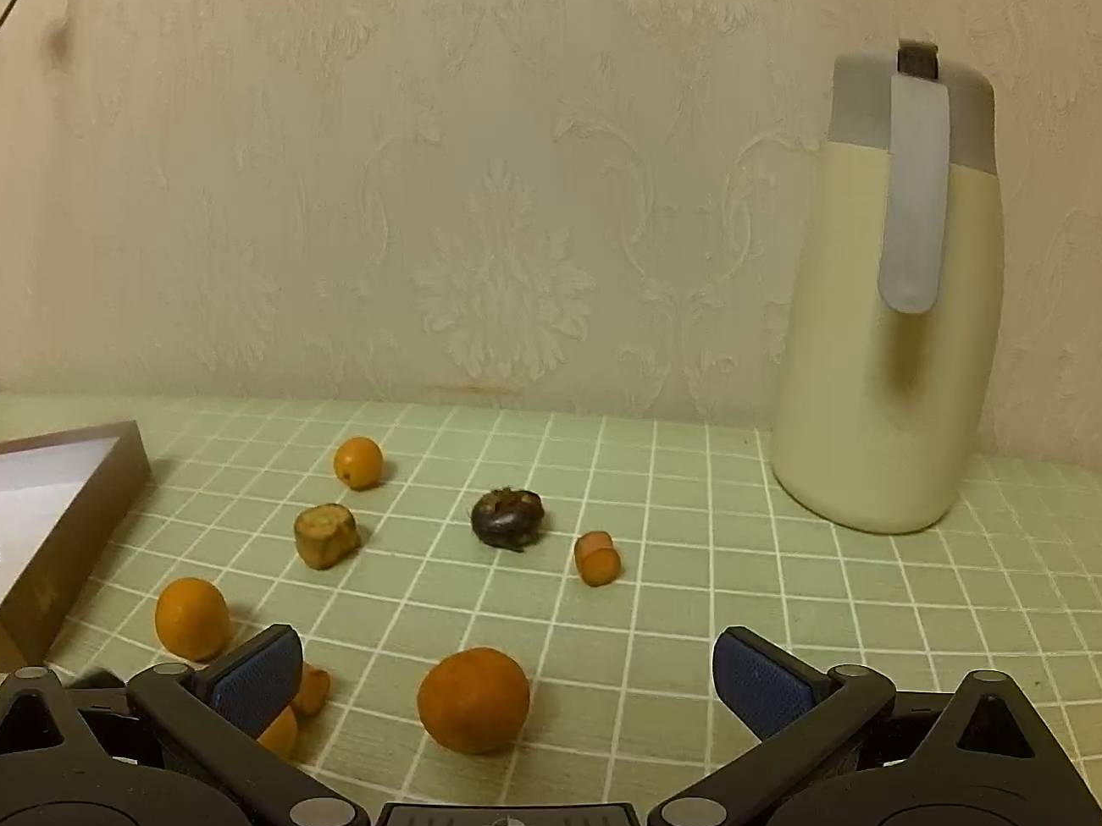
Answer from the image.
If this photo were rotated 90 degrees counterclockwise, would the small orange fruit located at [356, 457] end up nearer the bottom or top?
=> bottom
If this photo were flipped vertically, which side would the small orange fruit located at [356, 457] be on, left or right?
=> left
